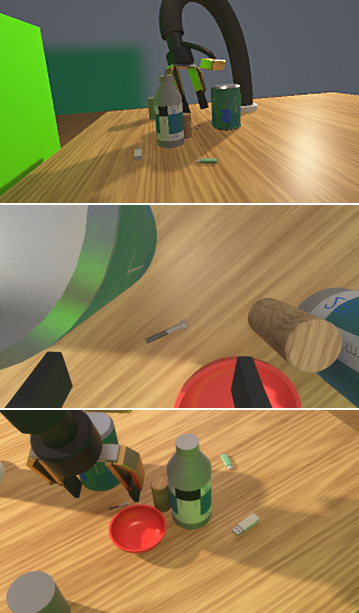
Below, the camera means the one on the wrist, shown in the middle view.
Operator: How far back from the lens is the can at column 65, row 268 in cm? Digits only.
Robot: 3.9
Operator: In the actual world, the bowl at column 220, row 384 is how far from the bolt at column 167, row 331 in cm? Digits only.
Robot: 5.5
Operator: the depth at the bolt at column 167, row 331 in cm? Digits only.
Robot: 15.3
